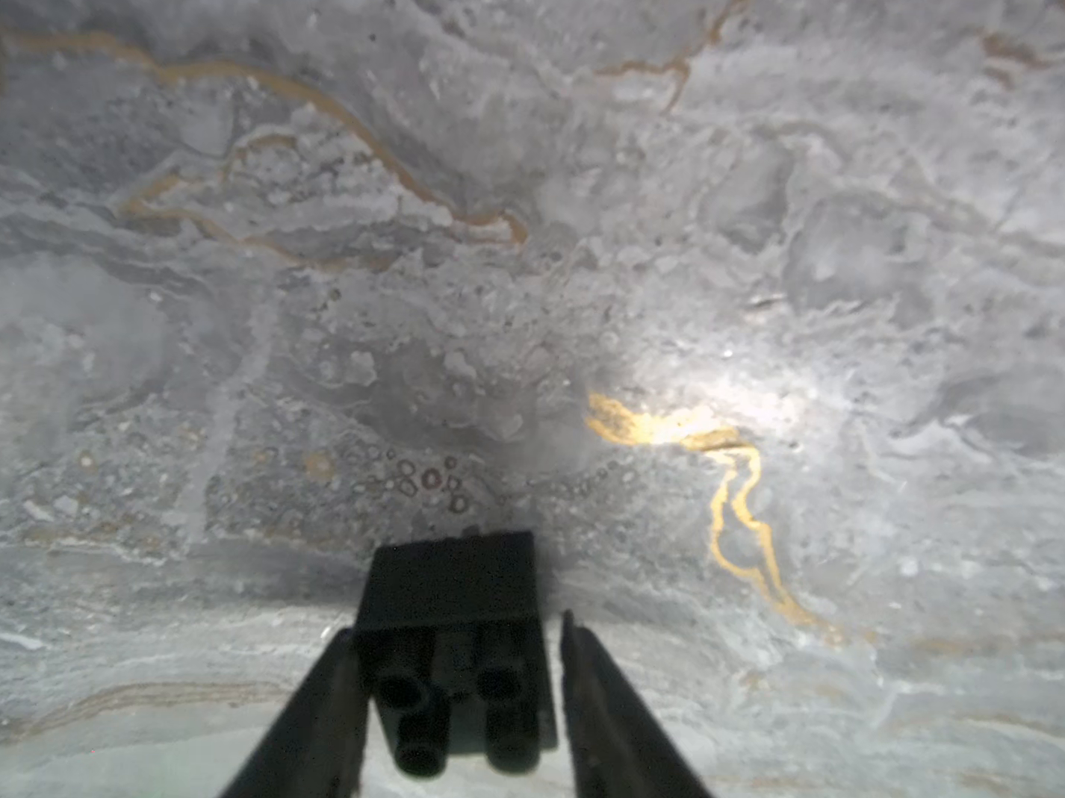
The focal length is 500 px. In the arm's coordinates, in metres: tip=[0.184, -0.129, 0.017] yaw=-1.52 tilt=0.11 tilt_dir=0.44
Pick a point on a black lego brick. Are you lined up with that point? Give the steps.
Black lego brick: pixel (446, 586)
Spot straight below the gripper: (467, 659)
Error right in the image ≈ -0.003 m
Error up in the image ≈ 0.016 m
Image right, in the arm's axes = (cos(yaw), sin(yaw)) = (cos(-1.52), sin(-1.52)) = (0.051, -0.999)
Image up, in the arm's axes = (-sin(yaw), cos(yaw)) = (0.999, 0.051)
Move = error right * image right + error up * image up = -0.003 * (0.051, -0.999) + 0.016 * (0.999, 0.051) = (0.016, 0.004) m
Goal = tip + move = (0.184, -0.129) + (0.016, 0.004) = (0.200, -0.125) m
Distance to move = sqrt(0.016^2 + 0.004^2) = 0.016 m
Lined up (within 0.02 m)? 0.016 < 0.02, so yes
